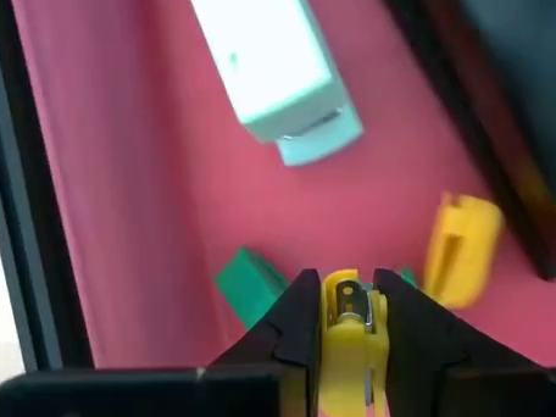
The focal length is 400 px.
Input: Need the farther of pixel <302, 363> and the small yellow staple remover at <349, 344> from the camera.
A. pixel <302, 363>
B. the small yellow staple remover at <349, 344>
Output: B
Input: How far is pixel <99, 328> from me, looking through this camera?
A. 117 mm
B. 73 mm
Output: A
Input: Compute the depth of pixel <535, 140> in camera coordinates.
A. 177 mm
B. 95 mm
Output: B
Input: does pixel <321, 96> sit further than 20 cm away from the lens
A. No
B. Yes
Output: A
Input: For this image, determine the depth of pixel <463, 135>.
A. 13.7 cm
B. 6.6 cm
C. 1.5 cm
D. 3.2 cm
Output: A
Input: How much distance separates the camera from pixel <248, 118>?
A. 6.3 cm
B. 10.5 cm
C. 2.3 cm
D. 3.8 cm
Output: B
